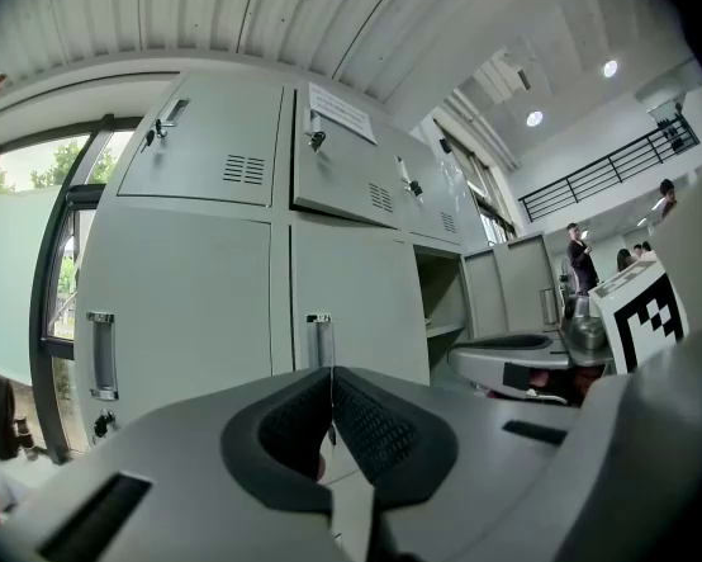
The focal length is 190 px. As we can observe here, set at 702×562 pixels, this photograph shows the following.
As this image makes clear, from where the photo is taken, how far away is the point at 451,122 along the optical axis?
348.4cm

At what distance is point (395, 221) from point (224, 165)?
372mm

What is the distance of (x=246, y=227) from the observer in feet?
0.857

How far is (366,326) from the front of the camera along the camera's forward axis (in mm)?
328

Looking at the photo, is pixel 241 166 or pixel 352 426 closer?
pixel 352 426

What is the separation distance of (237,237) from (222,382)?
20.3cm

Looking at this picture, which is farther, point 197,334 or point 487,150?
point 487,150

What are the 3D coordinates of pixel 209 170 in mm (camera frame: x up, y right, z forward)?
(184, -232, 243)

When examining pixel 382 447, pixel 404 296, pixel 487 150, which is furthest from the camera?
pixel 487 150

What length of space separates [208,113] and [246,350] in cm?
46.5

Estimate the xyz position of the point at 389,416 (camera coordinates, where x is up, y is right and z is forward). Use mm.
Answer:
(-53, 16, 67)

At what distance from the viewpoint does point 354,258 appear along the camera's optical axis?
1.142 ft

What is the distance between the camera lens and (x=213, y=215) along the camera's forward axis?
0.778 feet

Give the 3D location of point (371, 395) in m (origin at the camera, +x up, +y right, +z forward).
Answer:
(-0.051, 0.010, 0.079)

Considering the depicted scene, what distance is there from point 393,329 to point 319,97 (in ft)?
1.963

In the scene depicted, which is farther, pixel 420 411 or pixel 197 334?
pixel 197 334

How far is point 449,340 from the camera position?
646mm

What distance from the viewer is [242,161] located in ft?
0.909

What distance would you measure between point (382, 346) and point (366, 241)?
0.200m

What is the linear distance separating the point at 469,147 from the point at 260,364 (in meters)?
6.246

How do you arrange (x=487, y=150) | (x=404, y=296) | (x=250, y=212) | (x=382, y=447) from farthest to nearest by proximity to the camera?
(x=487, y=150), (x=404, y=296), (x=250, y=212), (x=382, y=447)

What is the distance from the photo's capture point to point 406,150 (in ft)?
1.887

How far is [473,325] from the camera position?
542mm
